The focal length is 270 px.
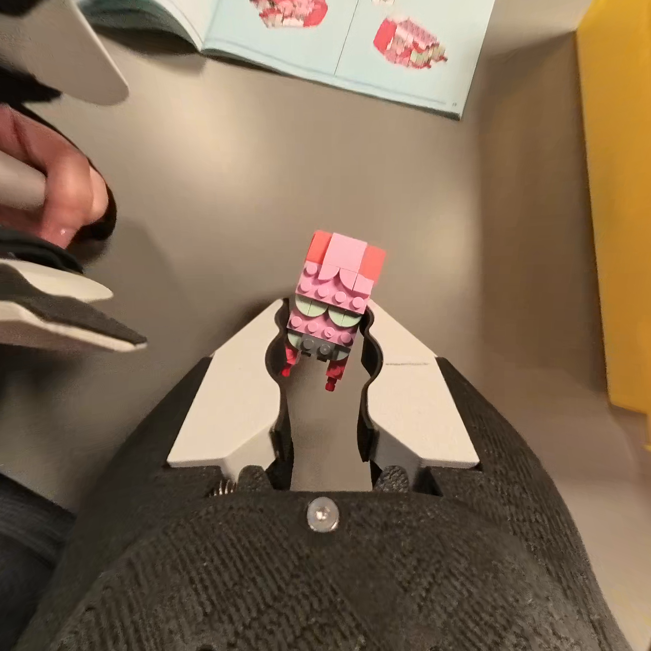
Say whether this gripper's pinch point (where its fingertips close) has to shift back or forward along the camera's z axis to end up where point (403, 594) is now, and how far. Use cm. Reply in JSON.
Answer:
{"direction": "back", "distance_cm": 11.2}

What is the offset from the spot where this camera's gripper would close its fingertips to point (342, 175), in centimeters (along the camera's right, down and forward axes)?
(1.2, -9.2, 3.9)

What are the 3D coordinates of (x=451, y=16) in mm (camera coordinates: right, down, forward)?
(93, -226, 200)

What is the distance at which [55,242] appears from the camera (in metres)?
0.14

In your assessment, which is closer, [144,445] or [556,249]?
[144,445]

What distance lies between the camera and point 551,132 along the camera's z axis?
191 millimetres

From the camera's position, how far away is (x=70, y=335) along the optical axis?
0.07 meters

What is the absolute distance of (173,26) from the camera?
189 mm

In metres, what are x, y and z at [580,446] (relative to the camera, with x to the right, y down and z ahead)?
(0.161, 0.077, 0.173)

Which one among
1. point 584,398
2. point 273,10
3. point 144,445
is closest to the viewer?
point 144,445

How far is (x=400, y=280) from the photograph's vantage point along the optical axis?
0.18 metres

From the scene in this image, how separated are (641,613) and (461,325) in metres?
0.20

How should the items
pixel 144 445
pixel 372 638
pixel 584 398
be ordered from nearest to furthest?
pixel 372 638 < pixel 144 445 < pixel 584 398

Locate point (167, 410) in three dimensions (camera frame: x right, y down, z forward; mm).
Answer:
(-44, 23, 75)

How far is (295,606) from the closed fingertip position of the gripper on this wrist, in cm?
12.6

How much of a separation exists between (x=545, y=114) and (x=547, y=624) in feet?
0.90

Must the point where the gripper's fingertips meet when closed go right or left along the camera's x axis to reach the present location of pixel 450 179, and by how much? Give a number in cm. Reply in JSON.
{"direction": "right", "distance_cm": 8.7}

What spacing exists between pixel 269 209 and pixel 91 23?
0.659 ft

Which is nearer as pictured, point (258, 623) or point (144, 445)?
point (258, 623)

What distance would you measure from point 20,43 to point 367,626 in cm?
17.8

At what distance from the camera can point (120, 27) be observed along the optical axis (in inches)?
8.08

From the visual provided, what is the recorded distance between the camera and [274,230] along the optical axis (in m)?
0.19

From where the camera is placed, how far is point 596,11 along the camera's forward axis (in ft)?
0.58

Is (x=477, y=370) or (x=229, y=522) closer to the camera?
(x=229, y=522)

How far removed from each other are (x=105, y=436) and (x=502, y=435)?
22.4cm

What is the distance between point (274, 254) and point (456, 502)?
16.9 centimetres

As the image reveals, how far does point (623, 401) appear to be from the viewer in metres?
0.16
